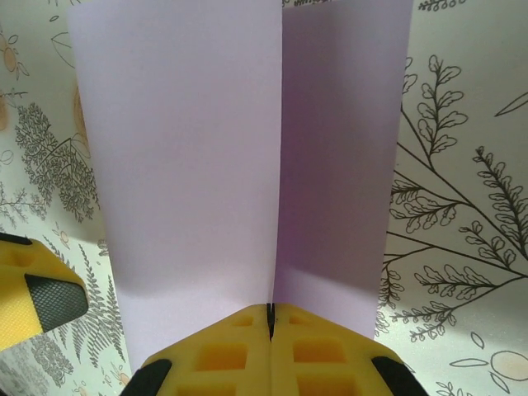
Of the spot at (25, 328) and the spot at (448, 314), the spot at (25, 328) is higher.
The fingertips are 23 millimeters off the tabletop.
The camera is 90 millimeters above the tabletop.
